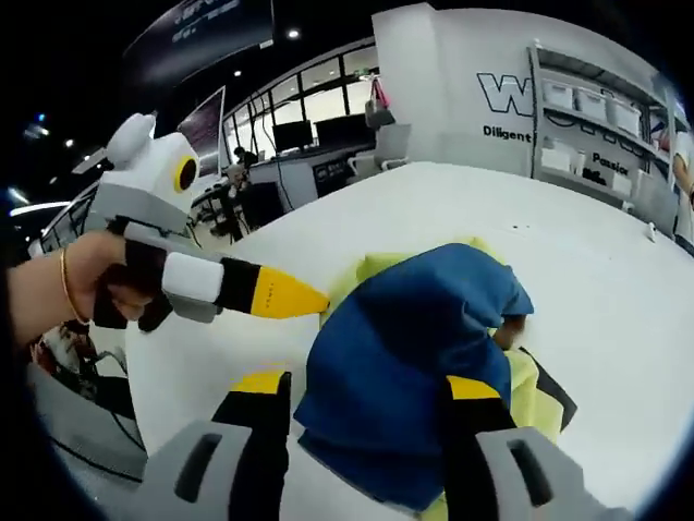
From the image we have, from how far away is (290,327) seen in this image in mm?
231

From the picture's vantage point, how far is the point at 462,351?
0.09 m

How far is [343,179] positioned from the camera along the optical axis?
224.2 centimetres

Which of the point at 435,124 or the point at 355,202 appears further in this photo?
the point at 435,124

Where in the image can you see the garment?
[418,348]

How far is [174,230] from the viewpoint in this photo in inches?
5.38

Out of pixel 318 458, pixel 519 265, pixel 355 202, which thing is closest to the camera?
pixel 318 458

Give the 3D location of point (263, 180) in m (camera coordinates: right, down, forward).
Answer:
(-0.969, -0.923, 2.405)

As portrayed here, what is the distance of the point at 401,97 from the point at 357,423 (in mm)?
2733

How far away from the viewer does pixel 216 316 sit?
0.26 m

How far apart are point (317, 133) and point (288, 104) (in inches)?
49.63

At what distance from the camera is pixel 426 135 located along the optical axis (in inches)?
84.68

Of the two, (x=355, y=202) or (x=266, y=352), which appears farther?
(x=355, y=202)

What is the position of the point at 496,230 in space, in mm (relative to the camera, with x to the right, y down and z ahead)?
(259, -56, 339)

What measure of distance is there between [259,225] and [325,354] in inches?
103.58

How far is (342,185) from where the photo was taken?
7.424 feet

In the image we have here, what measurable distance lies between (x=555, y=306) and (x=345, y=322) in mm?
246

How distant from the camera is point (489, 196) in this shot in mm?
486
